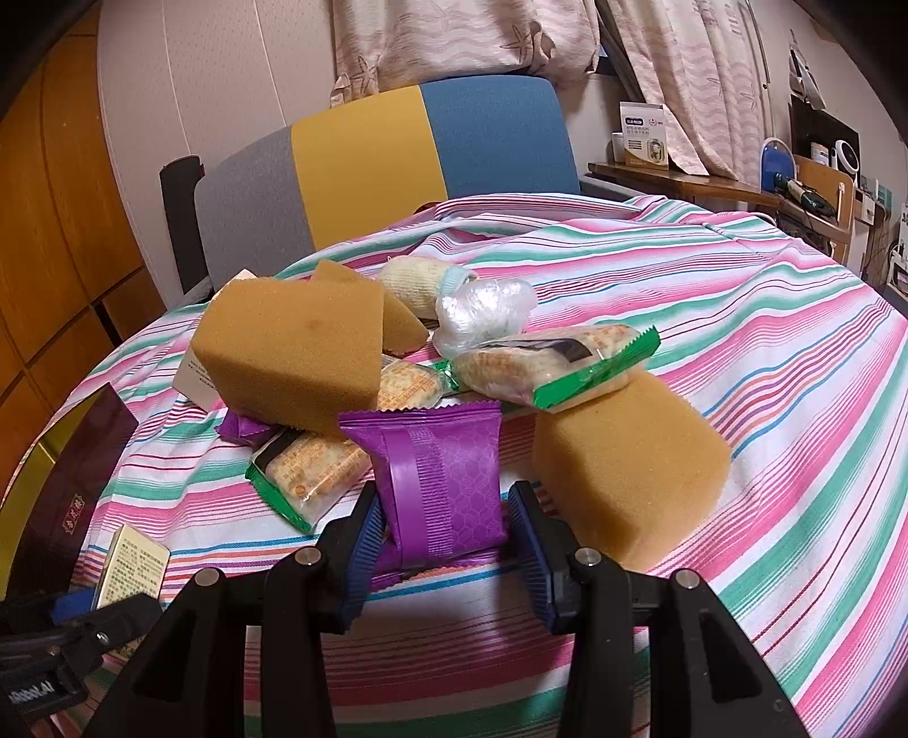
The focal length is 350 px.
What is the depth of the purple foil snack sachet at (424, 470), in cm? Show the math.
Physical span ~ 4.7 cm
Opposite edges: (419, 409), (432, 566)
Span in pixels = sqrt((432 - 419)**2 + (566 - 409)**2) = 158 px
Depth = focal length * physical span / span in pixels = 350 * 4.7 / 158 = 10.4 cm
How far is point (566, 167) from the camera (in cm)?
74.3
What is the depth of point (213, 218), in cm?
76.0
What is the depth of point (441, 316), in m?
0.197
